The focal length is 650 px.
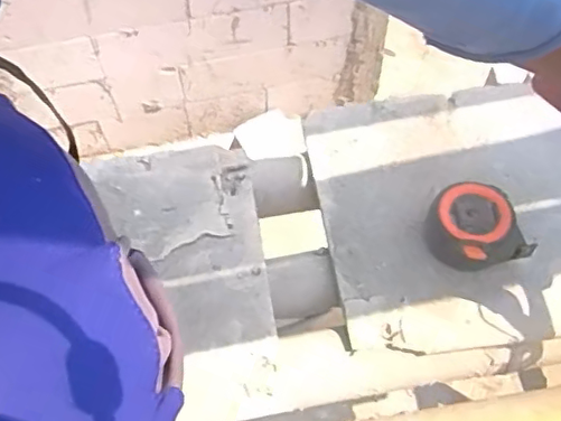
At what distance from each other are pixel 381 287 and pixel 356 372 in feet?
0.237

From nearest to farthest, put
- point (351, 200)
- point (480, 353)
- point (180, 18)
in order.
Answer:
1. point (480, 353)
2. point (351, 200)
3. point (180, 18)

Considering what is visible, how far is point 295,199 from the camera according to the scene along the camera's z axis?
61.6 centimetres

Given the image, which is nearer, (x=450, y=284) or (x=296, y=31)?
(x=450, y=284)

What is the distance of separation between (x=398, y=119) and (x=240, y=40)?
1.475 m

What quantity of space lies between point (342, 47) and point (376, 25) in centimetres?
13.5

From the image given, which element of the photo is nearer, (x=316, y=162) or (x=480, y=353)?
(x=480, y=353)

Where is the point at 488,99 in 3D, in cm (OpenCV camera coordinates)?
(20.1, -10.7, 62.8)

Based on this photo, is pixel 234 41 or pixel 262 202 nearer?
pixel 262 202

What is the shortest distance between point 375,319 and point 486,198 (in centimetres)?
13.4

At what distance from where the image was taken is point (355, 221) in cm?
57.1

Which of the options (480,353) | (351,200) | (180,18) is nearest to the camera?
(480,353)

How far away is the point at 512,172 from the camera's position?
1.935ft

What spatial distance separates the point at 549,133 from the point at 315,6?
1.440 metres

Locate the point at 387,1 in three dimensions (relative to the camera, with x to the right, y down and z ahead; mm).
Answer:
(56, -108, 337)

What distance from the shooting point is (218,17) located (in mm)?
1928

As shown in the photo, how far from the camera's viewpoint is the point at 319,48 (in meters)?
2.089

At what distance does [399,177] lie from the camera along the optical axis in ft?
1.929

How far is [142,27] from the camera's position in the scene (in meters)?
1.882

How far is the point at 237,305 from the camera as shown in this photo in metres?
0.541

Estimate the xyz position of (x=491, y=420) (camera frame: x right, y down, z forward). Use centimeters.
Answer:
(15.8, 15.8, 49.0)

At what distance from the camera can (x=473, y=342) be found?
51.4 centimetres

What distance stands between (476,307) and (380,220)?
109 millimetres
